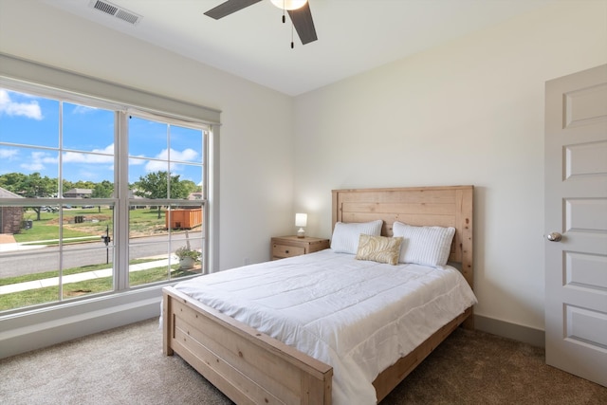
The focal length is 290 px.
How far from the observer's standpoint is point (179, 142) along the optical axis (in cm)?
324

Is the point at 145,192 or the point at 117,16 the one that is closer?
the point at 117,16

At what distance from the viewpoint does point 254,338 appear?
141cm

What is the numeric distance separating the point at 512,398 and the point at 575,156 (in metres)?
1.63

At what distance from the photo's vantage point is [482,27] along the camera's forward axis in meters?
2.63

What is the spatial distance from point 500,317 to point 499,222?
851mm

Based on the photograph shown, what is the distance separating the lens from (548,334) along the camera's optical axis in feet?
6.78

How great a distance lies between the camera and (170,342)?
2162 millimetres

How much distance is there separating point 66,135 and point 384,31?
3.03 m

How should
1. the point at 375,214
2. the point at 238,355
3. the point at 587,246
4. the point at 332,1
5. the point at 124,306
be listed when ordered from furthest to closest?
1. the point at 375,214
2. the point at 124,306
3. the point at 332,1
4. the point at 587,246
5. the point at 238,355

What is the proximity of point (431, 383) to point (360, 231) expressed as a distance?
1.61 metres

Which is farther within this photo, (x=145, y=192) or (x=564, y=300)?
(x=145, y=192)

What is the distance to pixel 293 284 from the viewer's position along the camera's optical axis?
203 centimetres

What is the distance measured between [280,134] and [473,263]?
292cm

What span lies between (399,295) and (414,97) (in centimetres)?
224

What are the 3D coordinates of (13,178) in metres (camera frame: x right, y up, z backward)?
(-2.31, 0.19, -2.28)

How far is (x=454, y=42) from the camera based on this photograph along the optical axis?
2.82 meters

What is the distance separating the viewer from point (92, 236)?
2.67 m

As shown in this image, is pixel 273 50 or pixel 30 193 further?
pixel 273 50

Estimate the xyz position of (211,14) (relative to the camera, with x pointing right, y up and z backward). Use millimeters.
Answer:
(-637, 1294, -1964)

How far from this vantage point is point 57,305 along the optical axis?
244cm

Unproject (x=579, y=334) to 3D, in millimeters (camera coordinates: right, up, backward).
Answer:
(1874, -897, -1939)

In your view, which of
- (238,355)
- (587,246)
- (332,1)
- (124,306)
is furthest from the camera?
(124,306)
